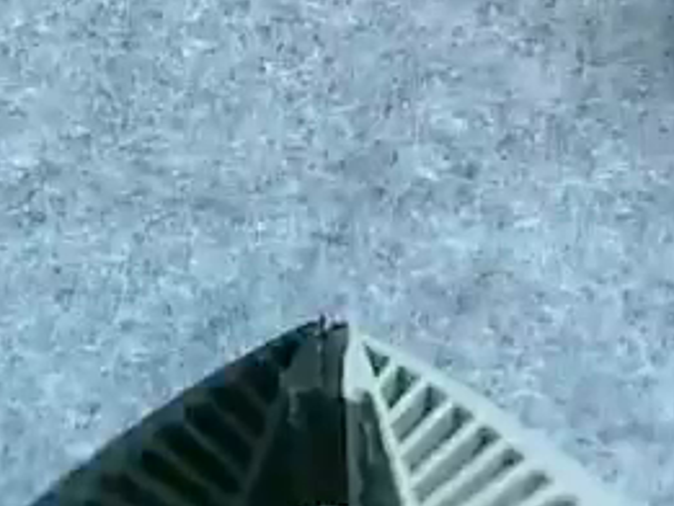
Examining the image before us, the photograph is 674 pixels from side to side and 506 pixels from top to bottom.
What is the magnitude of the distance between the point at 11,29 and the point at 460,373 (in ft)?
0.225

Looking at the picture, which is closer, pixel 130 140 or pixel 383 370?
pixel 383 370

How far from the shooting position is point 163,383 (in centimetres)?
13.9

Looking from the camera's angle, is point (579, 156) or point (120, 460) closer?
point (120, 460)

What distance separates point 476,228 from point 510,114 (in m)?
0.014

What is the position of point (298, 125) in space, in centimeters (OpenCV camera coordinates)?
(-0.5, -1.5, 13.9)

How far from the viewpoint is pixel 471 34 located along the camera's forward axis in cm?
13.7

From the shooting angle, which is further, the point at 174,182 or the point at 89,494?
the point at 174,182

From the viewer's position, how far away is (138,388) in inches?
5.47

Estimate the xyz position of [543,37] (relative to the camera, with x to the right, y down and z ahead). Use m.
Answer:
(0.025, -0.026, 0.137)

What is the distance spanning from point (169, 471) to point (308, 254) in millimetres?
39

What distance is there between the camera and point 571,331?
0.440ft

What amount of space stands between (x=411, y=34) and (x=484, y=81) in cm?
1.0

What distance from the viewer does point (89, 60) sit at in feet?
0.466

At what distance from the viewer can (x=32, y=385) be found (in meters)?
0.140

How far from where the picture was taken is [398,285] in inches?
5.37

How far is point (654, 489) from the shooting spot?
13.2 cm

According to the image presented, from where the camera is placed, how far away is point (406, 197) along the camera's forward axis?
0.449 feet

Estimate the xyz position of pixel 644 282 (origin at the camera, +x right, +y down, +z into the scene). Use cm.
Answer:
(3.5, 0.3, 13.4)
